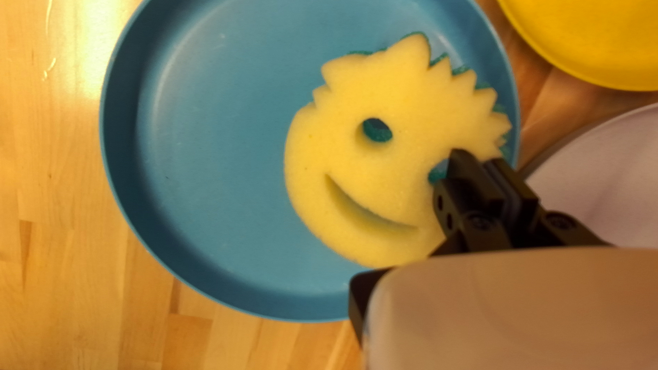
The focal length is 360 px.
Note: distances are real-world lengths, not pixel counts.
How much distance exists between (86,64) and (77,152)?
0.187 feet

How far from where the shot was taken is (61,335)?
11.49 inches

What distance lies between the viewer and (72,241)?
0.26 metres

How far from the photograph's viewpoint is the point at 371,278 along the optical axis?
101 mm

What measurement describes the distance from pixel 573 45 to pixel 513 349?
23.0cm

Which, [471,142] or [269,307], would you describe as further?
[269,307]

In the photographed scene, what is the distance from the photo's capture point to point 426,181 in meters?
0.15

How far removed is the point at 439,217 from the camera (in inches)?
5.69

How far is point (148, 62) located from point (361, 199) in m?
0.15

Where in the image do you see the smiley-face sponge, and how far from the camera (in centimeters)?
(343, 144), 15.4 centimeters

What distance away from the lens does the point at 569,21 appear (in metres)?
0.22

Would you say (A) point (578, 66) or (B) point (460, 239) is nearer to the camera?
(B) point (460, 239)

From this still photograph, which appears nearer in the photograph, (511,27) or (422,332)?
(422,332)

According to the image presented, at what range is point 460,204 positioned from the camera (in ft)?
0.42

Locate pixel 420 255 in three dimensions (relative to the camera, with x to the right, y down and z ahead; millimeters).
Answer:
(44, 33, 167)

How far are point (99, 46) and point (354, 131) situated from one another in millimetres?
162

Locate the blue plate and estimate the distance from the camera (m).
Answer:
(212, 164), 0.239 m

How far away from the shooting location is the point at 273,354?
1.045ft

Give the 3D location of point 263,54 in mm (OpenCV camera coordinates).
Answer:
(-36, -76, 213)
